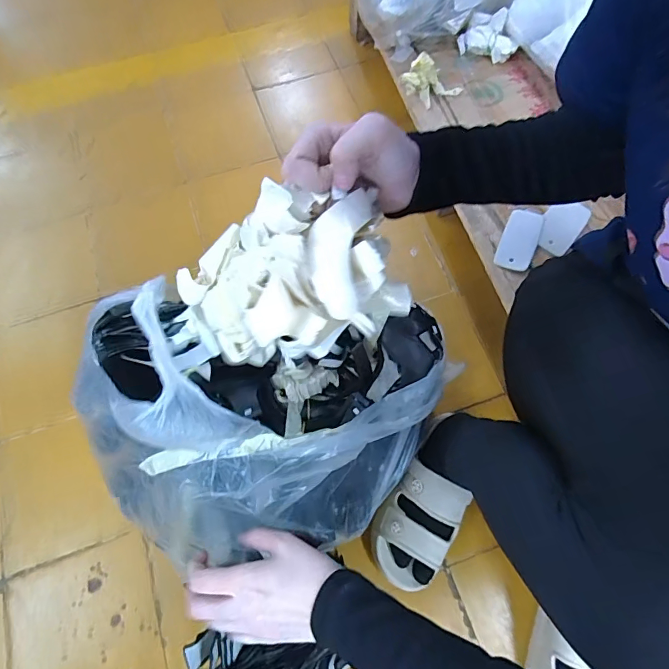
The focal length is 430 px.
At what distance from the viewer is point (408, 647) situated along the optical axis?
11.39 inches

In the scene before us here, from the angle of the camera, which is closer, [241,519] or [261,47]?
[241,519]

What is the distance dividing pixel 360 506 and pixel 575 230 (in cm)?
50.8

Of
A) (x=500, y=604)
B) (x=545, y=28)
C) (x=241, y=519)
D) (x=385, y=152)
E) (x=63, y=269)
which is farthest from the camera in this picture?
(x=63, y=269)

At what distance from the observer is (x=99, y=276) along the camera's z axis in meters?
0.781

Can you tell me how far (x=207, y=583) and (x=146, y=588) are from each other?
0.346 meters

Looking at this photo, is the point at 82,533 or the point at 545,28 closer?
the point at 82,533

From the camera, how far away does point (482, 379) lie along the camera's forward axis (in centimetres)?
70.8

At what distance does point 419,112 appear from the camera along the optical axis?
760 mm

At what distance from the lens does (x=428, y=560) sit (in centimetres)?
56.0

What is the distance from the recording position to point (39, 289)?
774 mm

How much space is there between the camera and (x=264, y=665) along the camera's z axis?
16.10 inches

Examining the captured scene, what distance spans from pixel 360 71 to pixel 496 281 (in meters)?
0.614

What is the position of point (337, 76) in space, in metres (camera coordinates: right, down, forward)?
(0.006, -0.570, 0.948)

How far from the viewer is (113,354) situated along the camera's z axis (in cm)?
41.6

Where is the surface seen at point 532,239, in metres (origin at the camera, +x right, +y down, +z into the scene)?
(0.302, -0.145, 0.653)

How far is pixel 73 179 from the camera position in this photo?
0.860 meters

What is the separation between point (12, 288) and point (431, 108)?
818mm

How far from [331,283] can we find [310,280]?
14 millimetres

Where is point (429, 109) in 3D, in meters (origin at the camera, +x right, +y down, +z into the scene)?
(0.168, -0.398, 0.759)

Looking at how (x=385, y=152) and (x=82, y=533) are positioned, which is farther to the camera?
(x=82, y=533)

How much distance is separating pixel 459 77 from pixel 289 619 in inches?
33.90

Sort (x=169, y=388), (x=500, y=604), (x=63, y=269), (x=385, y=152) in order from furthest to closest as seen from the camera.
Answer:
1. (x=63, y=269)
2. (x=500, y=604)
3. (x=169, y=388)
4. (x=385, y=152)
